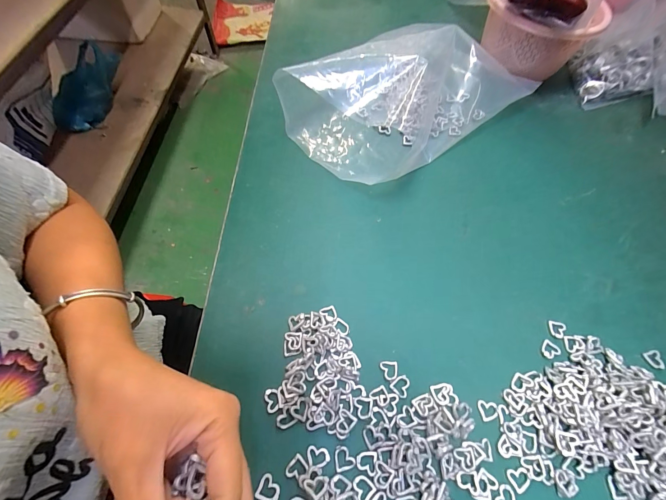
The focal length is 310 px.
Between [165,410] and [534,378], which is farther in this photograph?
[534,378]

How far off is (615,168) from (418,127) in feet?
0.80

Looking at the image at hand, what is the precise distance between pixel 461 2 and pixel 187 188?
1089 millimetres

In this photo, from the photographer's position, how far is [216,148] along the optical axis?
51.73 inches

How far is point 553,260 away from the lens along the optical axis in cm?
31.1

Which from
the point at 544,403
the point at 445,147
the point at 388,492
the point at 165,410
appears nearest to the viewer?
the point at 165,410

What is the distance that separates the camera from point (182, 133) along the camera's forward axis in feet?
4.58

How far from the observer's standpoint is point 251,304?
269 mm

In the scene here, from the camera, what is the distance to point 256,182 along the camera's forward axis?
338 millimetres

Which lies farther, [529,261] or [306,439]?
[529,261]

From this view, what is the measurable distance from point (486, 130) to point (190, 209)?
108.7cm

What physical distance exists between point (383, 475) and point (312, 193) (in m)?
0.25

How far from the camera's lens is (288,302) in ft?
0.90

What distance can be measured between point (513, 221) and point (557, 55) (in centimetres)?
23.6

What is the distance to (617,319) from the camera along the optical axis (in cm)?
28.4

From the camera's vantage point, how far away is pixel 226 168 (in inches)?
49.59

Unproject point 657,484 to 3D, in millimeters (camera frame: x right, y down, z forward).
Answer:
(227, 164, 218)

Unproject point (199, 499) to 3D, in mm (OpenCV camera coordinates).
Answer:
(-68, 126, 157)

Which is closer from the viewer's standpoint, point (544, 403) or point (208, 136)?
point (544, 403)

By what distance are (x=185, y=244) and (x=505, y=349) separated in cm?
108.2

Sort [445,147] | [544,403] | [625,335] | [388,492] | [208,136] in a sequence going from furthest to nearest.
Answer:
[208,136] > [445,147] > [625,335] > [544,403] > [388,492]

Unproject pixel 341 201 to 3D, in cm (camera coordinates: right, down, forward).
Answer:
(0.9, -5.2, 33.0)

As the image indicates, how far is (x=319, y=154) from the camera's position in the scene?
35.8 cm
